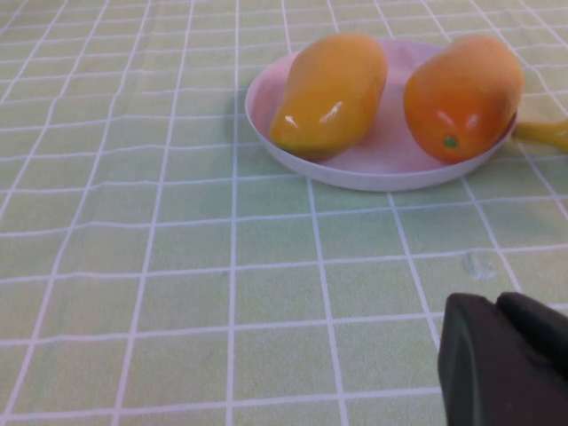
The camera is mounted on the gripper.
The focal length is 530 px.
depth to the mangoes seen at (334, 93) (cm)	32.9
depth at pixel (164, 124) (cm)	40.9
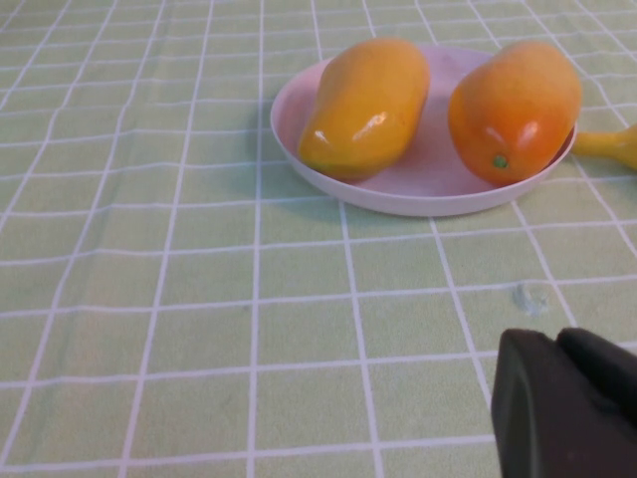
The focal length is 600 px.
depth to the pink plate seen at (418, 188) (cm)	35.4
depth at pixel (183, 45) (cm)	52.3
